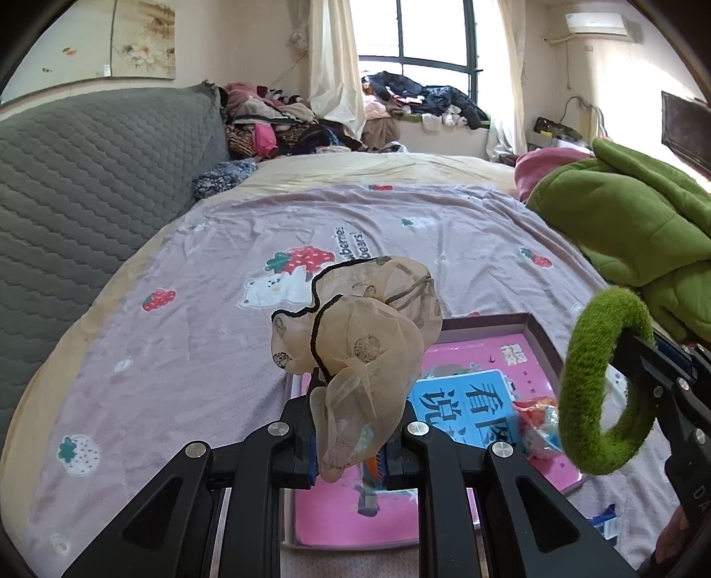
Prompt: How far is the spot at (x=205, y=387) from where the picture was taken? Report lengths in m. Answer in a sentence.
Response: I'd estimate 0.271 metres.

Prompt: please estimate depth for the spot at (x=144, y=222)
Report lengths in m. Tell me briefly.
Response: Somewhere near 0.655 metres.

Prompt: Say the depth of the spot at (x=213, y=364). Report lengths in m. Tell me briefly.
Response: Roughly 0.298 metres.

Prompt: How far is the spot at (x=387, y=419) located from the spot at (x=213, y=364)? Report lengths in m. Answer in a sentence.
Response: It's about 0.284 metres.

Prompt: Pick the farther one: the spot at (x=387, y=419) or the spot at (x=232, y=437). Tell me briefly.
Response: The spot at (x=232, y=437).

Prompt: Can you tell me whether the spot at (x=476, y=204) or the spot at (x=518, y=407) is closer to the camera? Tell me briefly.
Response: The spot at (x=518, y=407), it seems.

